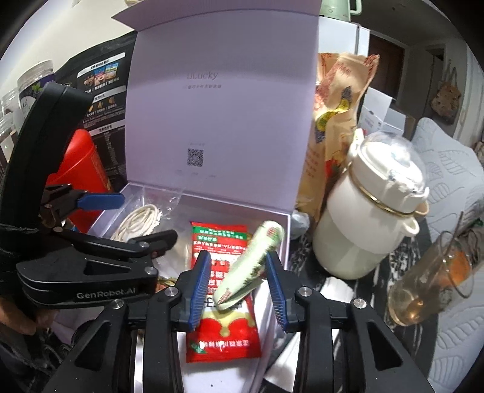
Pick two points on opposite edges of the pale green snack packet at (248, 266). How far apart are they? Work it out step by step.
Real size ≈ 1.9 cm
Opposite edges: (237, 258), (260, 275)
Size in the image = √((260 - 237)² + (275 - 258)²) = 29 px
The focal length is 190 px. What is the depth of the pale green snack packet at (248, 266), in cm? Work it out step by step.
Depth = focal length · real size / size in the image = 190 · 1.9 / 29 = 12.4 cm
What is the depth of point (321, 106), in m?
0.15
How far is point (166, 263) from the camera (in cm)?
16.1
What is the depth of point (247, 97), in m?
0.15
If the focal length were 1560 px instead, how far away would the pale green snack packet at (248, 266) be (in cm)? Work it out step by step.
Depth = focal length · real size / size in the image = 1560 · 1.9 / 29 = 102.2 cm
